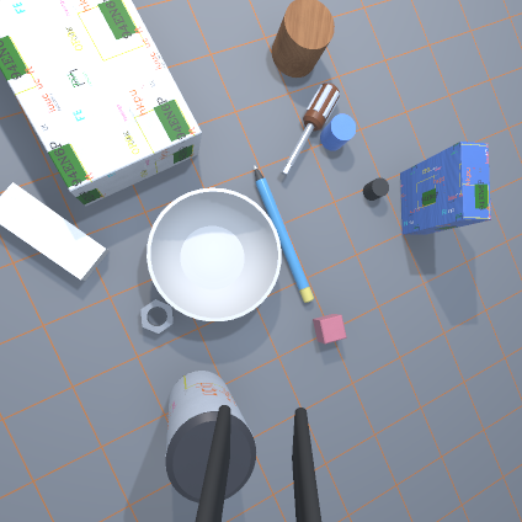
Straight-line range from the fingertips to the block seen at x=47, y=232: 282 mm.
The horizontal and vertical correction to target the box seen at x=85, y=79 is 135 mm left and 132 mm up.
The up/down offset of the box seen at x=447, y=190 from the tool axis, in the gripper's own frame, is 50 mm up.
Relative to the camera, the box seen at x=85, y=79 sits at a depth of 299 mm.
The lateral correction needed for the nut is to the left.
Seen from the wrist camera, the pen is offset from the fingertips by 14 mm right.
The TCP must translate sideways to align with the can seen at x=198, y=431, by 39 mm left.
